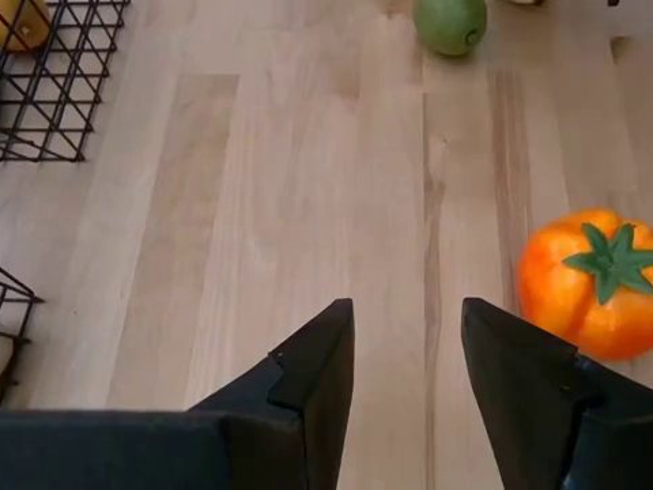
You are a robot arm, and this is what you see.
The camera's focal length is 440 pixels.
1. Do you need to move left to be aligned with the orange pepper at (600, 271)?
No.
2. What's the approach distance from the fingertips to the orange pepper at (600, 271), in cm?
9 cm.
